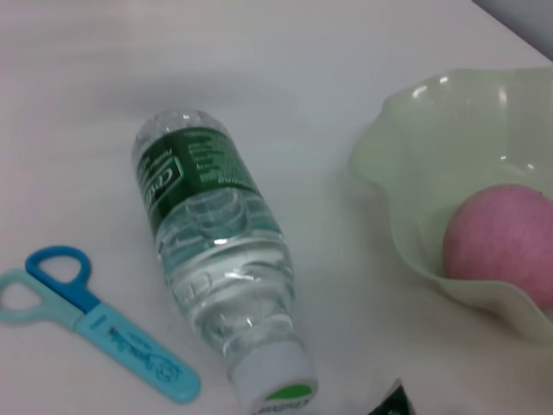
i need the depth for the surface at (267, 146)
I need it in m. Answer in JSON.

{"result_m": 0.371}

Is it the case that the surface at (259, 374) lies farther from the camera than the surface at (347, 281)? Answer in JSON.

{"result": false}

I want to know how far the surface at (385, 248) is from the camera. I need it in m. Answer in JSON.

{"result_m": 0.303}

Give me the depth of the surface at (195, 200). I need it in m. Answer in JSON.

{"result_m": 0.244}

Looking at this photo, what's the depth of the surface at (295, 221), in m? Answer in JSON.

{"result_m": 0.315}

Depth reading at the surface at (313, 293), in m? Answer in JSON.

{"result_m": 0.276}

